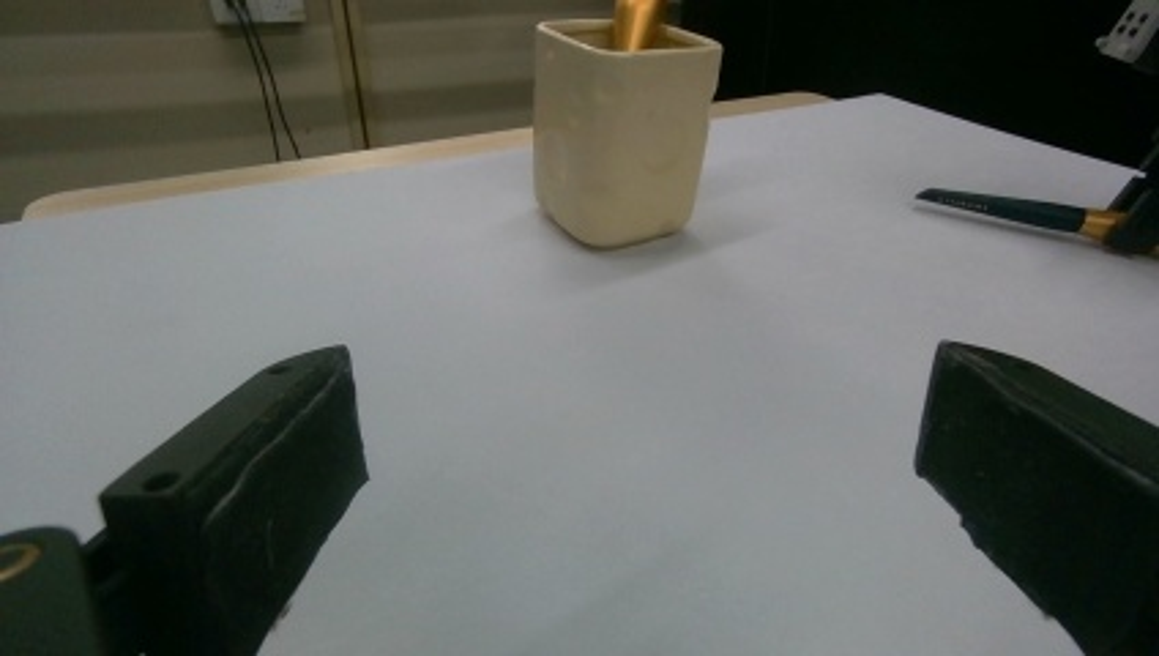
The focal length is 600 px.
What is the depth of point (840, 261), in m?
0.353
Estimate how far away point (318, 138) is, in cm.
138.0
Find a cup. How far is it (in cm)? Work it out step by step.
Location: (621, 102)
Opposite edges: (620, 245), (628, 54)
Apparent size = √((628 - 620)² + (245 - 54)²) = 191 px
Physical size ≈ 10.1 cm
Depth = focal length · physical size / apparent size = 600 · 10.1 / 191 = 31.7 cm
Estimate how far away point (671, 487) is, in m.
0.209
